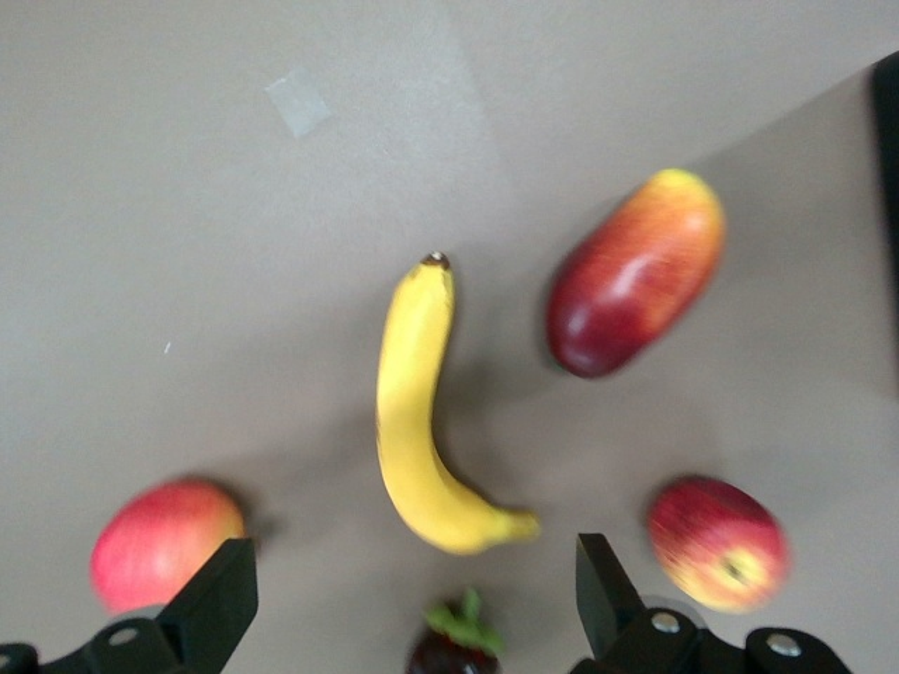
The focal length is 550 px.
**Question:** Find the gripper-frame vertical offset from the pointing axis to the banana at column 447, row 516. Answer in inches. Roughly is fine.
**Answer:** Move 2in down.

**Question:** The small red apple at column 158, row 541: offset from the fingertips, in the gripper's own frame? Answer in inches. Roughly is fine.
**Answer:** Move 6in left, 2in down and 5in forward.

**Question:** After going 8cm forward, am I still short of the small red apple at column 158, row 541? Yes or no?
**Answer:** Yes.

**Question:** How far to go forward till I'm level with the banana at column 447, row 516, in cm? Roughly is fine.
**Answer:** 16cm.

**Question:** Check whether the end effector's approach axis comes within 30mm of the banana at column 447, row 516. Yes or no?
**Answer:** No.

